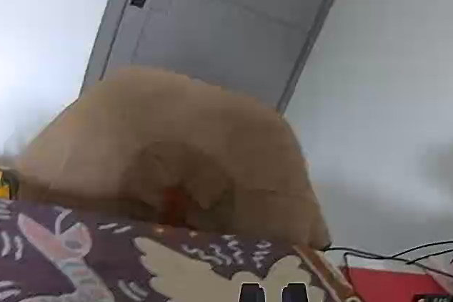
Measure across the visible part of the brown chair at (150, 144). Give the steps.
Real span ≈ 48.7 cm
Endpoints: (45, 125), (310, 175)
Span in pixels = √((310 − 45)² + (175 − 125)²) = 270 px
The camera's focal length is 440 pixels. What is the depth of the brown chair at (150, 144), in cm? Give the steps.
Distance = focal length × real span / span in pixels = 440 × 48.7 / 270 = 79.4 cm
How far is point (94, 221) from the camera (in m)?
0.567
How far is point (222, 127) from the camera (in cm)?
80.5
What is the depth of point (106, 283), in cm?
47.4
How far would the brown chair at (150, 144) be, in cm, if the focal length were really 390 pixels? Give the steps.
Distance = focal length × real span / span in pixels = 390 × 48.7 / 270 = 70.3 cm
